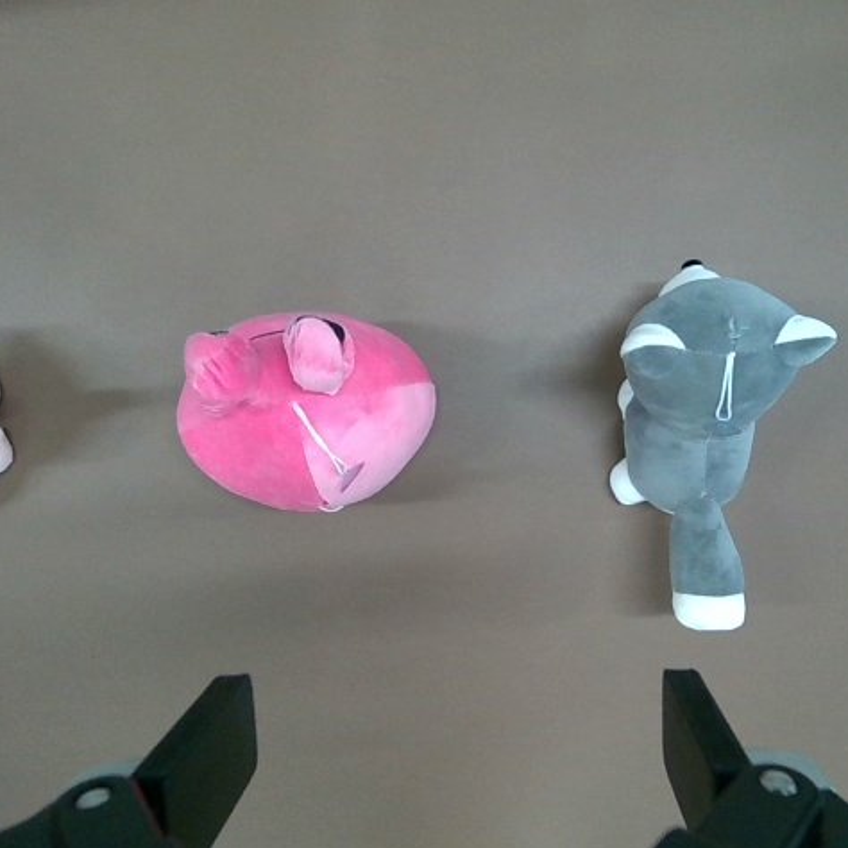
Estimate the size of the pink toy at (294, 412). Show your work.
Physical span ≈ 18.5 cm
Edges: (178, 412), (433, 412)
Apparent span = 433 - 178 = 255 px
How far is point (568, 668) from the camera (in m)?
0.625
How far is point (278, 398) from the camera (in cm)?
45.3
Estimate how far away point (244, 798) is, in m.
0.629
